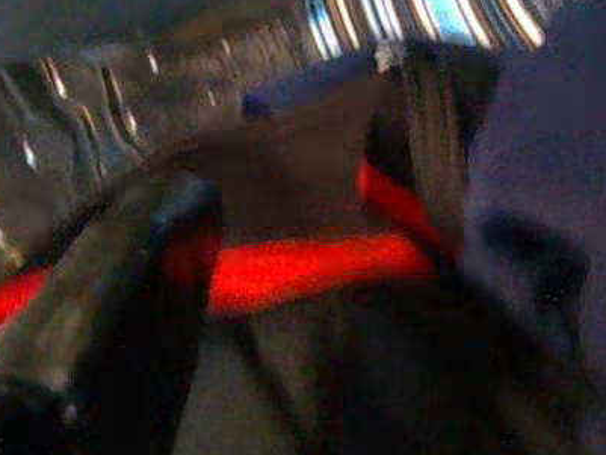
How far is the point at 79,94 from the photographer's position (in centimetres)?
30.1

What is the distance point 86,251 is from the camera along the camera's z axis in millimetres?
74

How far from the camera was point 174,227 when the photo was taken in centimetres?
8.1

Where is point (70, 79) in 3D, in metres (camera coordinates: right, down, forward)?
(-0.109, -0.070, 0.292)

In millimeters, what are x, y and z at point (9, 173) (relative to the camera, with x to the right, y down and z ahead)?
(-134, -25, 287)

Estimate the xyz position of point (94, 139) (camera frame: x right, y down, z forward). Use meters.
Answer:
(-0.107, -0.046, 0.322)

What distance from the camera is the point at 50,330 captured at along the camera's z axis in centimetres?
6.5

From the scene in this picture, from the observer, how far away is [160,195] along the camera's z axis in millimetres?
84

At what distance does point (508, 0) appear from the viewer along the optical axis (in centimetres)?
44.4

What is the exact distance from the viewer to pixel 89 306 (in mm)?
65

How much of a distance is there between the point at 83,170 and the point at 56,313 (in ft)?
0.881

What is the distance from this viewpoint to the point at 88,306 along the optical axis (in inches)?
2.58

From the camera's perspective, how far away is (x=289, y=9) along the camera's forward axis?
1.560 feet
